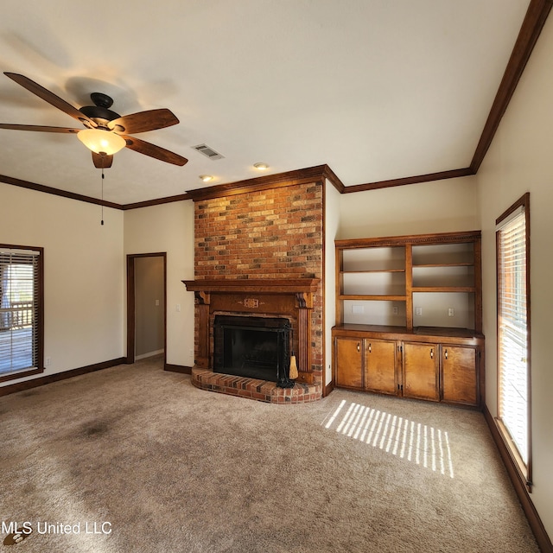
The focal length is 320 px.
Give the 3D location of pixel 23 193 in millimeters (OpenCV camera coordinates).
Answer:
(-3475, -1146, 4363)

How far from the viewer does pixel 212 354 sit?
4590 mm

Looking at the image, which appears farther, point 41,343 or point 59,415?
point 41,343

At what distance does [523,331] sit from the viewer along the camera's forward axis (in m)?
2.18

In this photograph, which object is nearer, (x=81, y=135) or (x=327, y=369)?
(x=81, y=135)

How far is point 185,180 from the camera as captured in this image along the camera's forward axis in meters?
4.36

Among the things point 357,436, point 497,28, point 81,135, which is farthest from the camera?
point 357,436

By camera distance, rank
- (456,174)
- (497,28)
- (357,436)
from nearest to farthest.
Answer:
(497,28) < (357,436) < (456,174)

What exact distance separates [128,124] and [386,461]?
326cm

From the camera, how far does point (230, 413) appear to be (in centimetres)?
351

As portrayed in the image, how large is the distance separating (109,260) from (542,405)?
5.87 metres

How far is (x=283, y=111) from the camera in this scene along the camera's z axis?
2.60 meters

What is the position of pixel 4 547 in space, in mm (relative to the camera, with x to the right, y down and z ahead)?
(-1505, 1500, 1758)

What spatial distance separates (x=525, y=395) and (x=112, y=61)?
3424mm

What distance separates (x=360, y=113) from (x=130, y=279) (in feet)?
15.7

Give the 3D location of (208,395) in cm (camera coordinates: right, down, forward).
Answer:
(-87, 153, 408)

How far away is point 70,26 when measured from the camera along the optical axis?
175cm

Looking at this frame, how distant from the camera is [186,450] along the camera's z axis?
8.93 ft

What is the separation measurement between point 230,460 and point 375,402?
1.99 m

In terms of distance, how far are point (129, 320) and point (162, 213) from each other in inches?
80.1

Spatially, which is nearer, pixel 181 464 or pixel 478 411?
pixel 181 464

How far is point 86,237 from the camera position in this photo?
5188 millimetres

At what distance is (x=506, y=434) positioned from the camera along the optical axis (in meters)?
2.56
